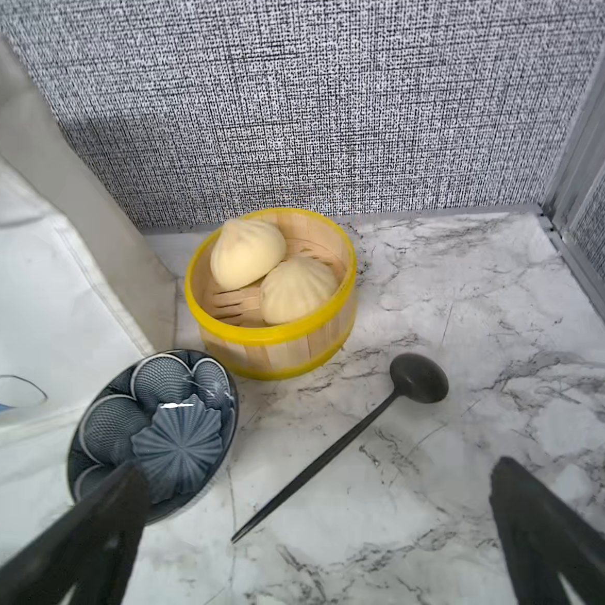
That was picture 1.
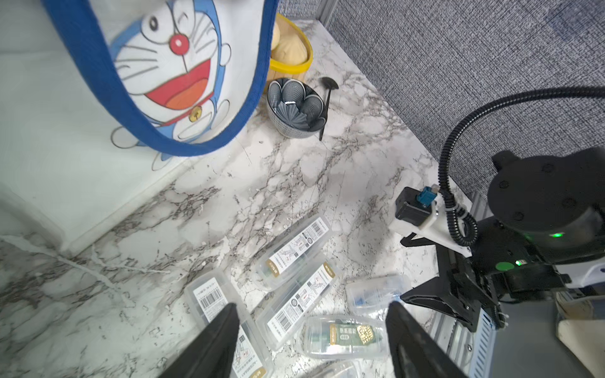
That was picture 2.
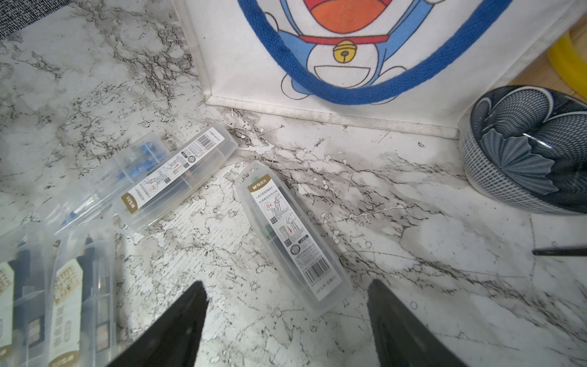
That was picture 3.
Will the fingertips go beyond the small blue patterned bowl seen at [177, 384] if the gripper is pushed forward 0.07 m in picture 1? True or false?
false
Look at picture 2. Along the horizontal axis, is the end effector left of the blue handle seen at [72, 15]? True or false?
false
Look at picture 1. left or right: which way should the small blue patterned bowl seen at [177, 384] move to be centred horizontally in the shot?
right
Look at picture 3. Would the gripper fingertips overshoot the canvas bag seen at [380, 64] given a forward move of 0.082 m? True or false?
false
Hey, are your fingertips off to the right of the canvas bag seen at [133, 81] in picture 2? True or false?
true
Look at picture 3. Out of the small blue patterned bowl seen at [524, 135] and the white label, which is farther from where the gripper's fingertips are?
the small blue patterned bowl
